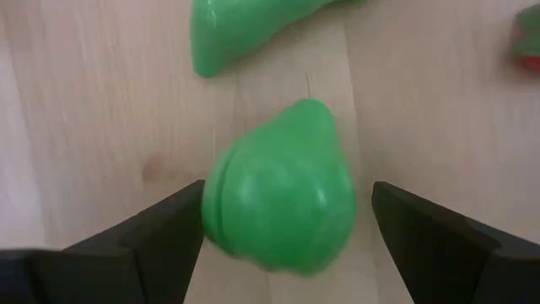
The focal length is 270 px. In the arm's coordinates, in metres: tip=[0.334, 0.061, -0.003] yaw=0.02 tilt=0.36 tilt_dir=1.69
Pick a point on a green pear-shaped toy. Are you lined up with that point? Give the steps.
Green pear-shaped toy: at (280, 201)
Going straight down, the gripper lands at: (295, 196)
Offset right in the picture ≈ -0.006 m
Offset up in the picture ≈ 0.004 m
Picture right, in the arm's axes = (cos(yaw), sin(yaw)) = (cos(0.02), sin(0.02)) = (1.000, 0.020)
Picture up, in the arm's axes = (-sin(yaw), cos(yaw)) = (-0.020, 1.000)
Move = offset right × picture right + offset up × picture up = -0.006 × (1.000, 0.020) + 0.004 × (-0.020, 1.000) = (-0.006, 0.004) m
Target = tip + move = (0.334, 0.061) + (-0.006, 0.004) = (0.328, 0.065) m
Length of the move = √((-0.006)² + 0.004²) = 0.007 m
Lined up (within 0.02 m)? 0.007 < 0.02, so yes
